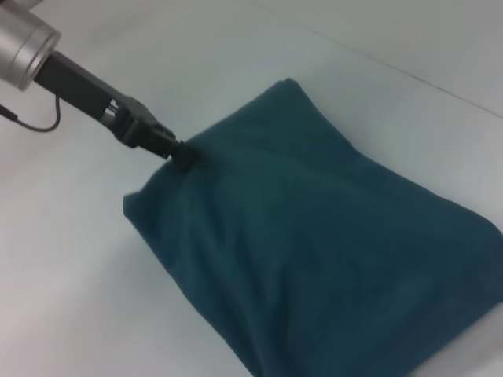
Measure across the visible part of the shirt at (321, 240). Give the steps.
True span ≈ 21.2 cm
Opposite edges: (217, 331), (398, 175)
Apparent span = sqrt((398 - 217)^2 + (331 - 175)^2) = 239 px
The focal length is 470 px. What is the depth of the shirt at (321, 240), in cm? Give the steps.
Depth = focal length * true span / apparent span = 470 * 21.2 / 239 = 41.7 cm
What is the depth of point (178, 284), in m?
0.417
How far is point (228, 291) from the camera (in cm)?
39.7
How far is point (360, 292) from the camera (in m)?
0.377
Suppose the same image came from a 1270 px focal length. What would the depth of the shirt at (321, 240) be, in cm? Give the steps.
Depth = focal length * true span / apparent span = 1270 * 21.2 / 239 = 112.7 cm
